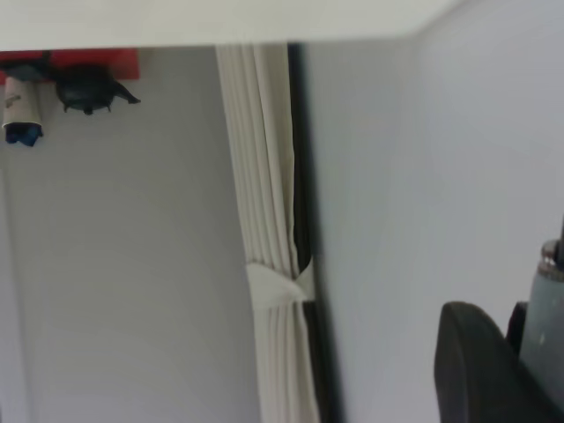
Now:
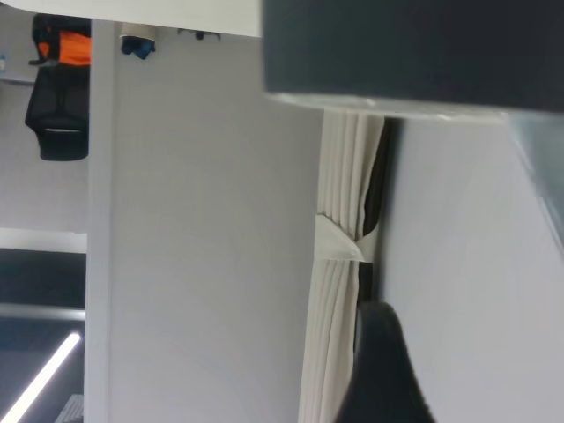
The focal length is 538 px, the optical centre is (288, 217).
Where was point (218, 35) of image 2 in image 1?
[110, 107]
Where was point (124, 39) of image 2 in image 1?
[7, 127]
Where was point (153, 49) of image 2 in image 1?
[41, 134]
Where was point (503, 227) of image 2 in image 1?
[440, 201]
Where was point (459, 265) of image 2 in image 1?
[405, 260]
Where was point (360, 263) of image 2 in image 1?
[304, 303]
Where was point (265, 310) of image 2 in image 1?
[212, 387]
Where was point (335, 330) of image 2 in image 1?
[293, 380]
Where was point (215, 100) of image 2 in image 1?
[117, 174]
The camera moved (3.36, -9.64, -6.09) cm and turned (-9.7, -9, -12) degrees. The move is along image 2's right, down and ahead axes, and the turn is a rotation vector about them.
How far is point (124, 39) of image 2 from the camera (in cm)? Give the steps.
In image 1: (7, 127)
Lens distortion: small
Without the rotation = (7, 127) rotated by (9.7, 9, 12) degrees = (129, -9)
Disparity in y = -9 - 39 = -48 px
Pixels from centre = -9 - 217 = -226 px
Depth = (focal length * move down - pixels from centre * move ahead) / disparity = (538 * (-9.64) - (-226) * (-6.09)) / (-48) = (-5186.32 - 1376.34) / (-48) = -6562.66 / (-48) = 136.7 cm
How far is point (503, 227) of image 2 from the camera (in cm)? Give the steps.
In image 1: (440, 201)
Lens distortion: small
Without the rotation = (440, 201) rotated by (9.7, 9, 12) degrees = (549, 149)
Disparity in y = 149 - 227 = -78 px
Pixels from centre = 149 - 217 = -68 px
Depth = (focal length * move down - pixels from centre * move ahead) / disparity = (538 * (-9.64) - (-68) * (-6.09)) / (-78) = (-5186.32 - 414.12) / (-78) = -5600.44 / (-78) = 71.8 cm
